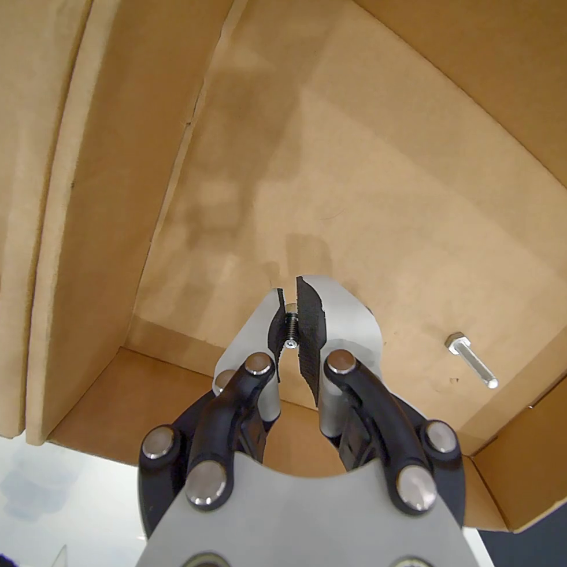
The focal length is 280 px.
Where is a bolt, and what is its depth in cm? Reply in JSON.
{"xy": [458, 344], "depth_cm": 17.9}
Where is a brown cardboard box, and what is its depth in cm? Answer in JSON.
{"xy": [489, 170], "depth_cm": 13.6}
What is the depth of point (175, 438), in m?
0.070
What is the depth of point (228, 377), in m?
0.087
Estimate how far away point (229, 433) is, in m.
0.068
